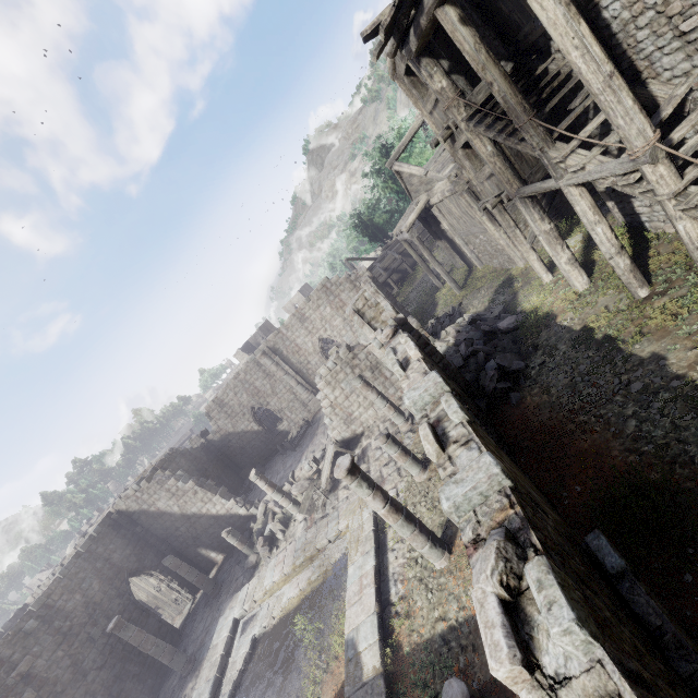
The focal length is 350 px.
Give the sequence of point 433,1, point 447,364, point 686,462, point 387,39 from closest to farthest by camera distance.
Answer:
point 686,462 → point 433,1 → point 387,39 → point 447,364

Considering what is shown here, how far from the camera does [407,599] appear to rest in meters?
9.09

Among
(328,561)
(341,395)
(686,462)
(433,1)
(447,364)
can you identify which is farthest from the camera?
(341,395)

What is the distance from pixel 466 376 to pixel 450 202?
33.2 feet

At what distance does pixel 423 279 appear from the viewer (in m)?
33.0

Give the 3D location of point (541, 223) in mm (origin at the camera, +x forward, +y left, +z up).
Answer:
(10867, -5994, 3922)

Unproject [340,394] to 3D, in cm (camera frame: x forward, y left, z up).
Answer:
(1827, 43, -237)

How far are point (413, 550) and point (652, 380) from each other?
743 cm

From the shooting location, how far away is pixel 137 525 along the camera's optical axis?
20625 millimetres

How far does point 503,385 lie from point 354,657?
27.9 ft

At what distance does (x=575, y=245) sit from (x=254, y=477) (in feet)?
55.8

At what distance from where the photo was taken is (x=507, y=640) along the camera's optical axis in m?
2.54

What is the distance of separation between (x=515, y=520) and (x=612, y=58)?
33.3ft

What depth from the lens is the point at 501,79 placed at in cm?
780

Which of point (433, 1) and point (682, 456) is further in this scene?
point (433, 1)

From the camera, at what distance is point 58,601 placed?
15938 mm

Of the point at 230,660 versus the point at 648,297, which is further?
the point at 230,660

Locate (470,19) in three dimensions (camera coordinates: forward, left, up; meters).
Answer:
(9.46, -3.30, 8.94)

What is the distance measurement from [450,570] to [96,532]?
64.9ft

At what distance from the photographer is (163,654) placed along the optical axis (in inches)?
581

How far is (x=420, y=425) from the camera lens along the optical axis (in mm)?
5902

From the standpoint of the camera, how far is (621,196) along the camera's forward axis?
10570mm

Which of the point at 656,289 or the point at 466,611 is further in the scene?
the point at 656,289
